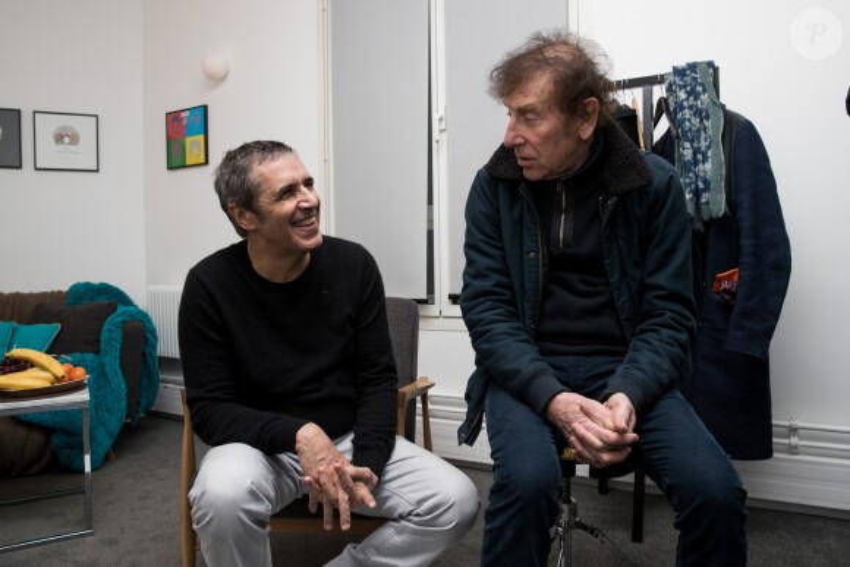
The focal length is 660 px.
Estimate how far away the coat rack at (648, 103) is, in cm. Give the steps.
Edges: (637, 123), (720, 82)
Physical span ≈ 33.1 cm
Span in pixels = √((720 - 637)² + (123 - 82)²) = 93 px
Depth = focal length × physical span / span in pixels = 660 × 33.1 / 93 = 234.9 cm
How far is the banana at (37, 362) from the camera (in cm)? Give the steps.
Edges: (9, 351), (64, 375)
Physical span ≈ 21.8 cm
Span in pixels = √((64 - 9)² + (375 - 351)²) = 60 px
Depth = focal length × physical span / span in pixels = 660 × 21.8 / 60 = 239.8 cm
